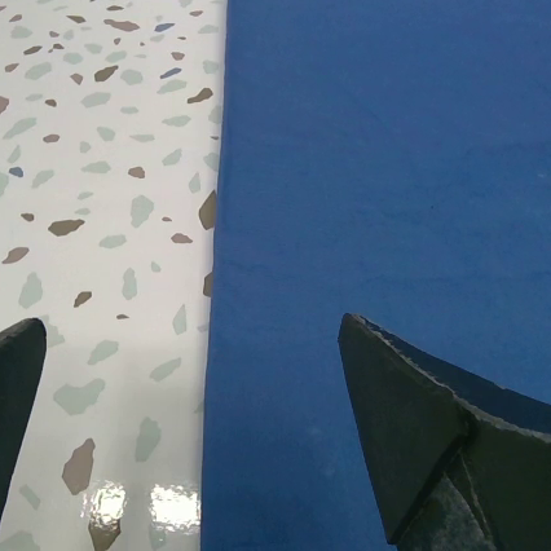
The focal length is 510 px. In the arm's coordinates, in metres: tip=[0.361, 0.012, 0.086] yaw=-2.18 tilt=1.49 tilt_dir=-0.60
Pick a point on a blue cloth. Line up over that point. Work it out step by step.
Blue cloth: pixel (424, 170)
Where the gripper would land: (215, 411)
Offset right in the picture ≈ 0.115 m
Offset up in the picture ≈ 0.128 m
Picture right, in the arm's axes = (cos(yaw), sin(yaw)) = (cos(-2.18), sin(-2.18)) = (-0.572, -0.820)
Picture up, in the arm's axes = (-sin(yaw), cos(yaw)) = (0.820, -0.572)
Move = offset right × picture right + offset up × picture up = 0.115 × (-0.572, -0.820) + 0.128 × (0.820, -0.572) = (0.039, -0.168) m
Goal = tip + move = (0.361, 0.012) + (0.039, -0.168) = (0.400, -0.156) m
Length of the move = √(0.039² + (-0.168)²) = 0.172 m
Lined up to begin with (within 0.02 m)? 0.172 ≥ 0.02, so no
